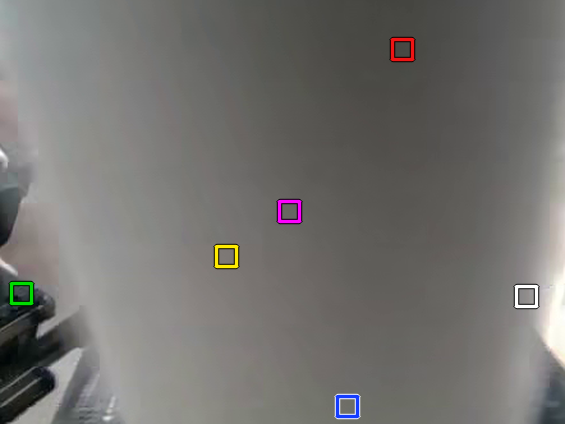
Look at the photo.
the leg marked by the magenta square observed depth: 4.8cm
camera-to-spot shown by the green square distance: 20.0cm
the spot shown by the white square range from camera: 5.5cm
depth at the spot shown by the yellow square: 5.1cm
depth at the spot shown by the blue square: 5.7cm
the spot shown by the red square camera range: 4.3cm
